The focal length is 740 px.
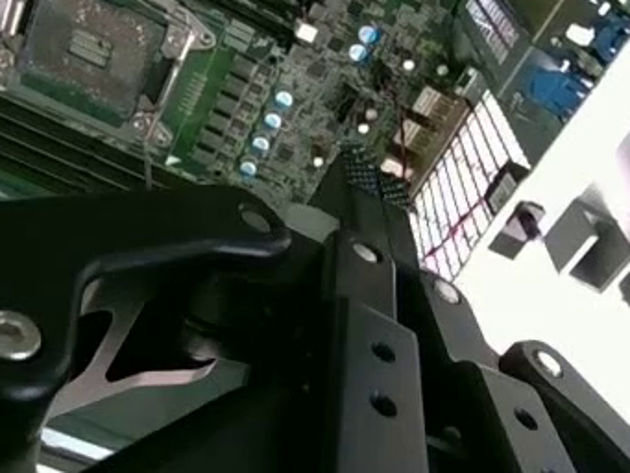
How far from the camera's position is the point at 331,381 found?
8.2cm

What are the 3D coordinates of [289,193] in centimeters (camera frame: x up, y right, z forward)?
(2.2, -1.3, 38.1)

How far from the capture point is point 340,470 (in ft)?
0.23

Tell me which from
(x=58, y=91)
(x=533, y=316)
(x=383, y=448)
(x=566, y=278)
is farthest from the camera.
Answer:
(x=533, y=316)

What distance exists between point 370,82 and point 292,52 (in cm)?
3.9

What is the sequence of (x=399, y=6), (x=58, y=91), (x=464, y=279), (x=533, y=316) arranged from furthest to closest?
(x=533, y=316) → (x=58, y=91) → (x=399, y=6) → (x=464, y=279)

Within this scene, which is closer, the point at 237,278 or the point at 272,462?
the point at 272,462

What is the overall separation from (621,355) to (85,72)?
0.35 meters

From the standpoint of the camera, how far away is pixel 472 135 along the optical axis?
1.003ft

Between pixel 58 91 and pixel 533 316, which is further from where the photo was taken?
pixel 533 316

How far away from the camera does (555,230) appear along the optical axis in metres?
0.40

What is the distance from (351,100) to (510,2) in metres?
0.10

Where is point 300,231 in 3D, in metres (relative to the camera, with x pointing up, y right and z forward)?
(0.001, -0.003, 0.126)

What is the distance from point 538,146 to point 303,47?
127 mm

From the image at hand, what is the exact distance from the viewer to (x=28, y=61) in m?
0.35

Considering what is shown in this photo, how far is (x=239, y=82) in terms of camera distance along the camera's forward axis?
0.35 metres

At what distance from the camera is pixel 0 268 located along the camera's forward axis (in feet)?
0.26

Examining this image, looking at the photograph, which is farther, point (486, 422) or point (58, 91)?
point (58, 91)

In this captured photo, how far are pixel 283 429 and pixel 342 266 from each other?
36 millimetres

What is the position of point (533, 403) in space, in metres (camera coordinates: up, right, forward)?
(-0.023, 0.029, 0.099)

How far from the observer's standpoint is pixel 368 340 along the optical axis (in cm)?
9.2

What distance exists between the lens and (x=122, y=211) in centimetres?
9.9

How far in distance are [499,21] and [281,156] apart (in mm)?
137
